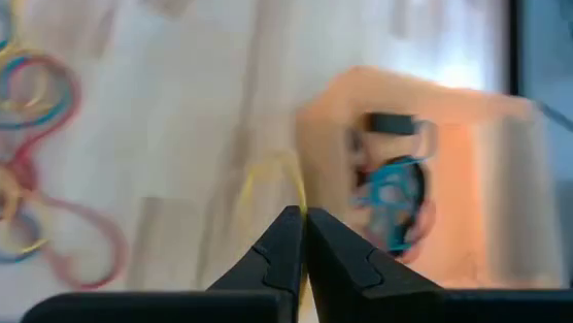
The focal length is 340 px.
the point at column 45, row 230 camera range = 18.4 cm
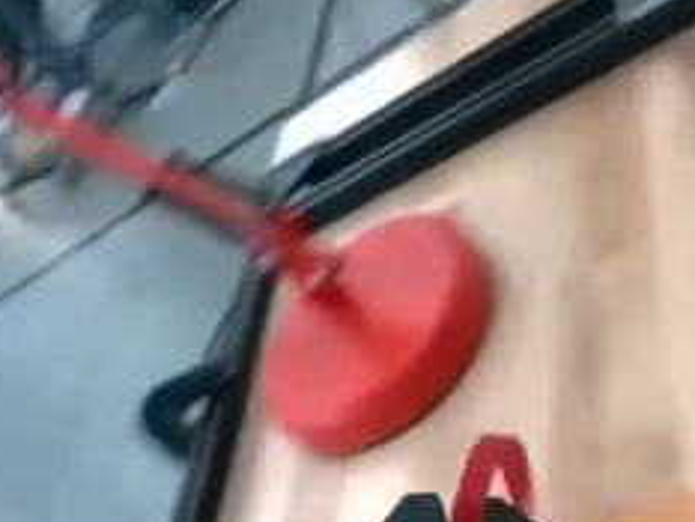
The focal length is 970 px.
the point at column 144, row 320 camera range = 298.2 cm
